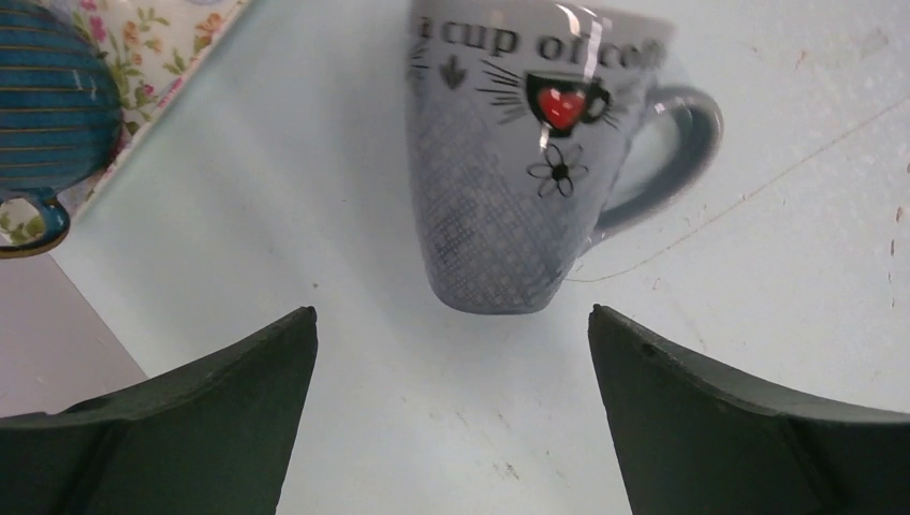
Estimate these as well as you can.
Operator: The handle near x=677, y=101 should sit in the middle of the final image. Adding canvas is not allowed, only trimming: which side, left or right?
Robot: Left.
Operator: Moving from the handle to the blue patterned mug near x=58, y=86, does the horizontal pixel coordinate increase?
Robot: No.
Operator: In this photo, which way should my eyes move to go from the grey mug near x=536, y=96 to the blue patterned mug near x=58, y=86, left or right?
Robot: Left.
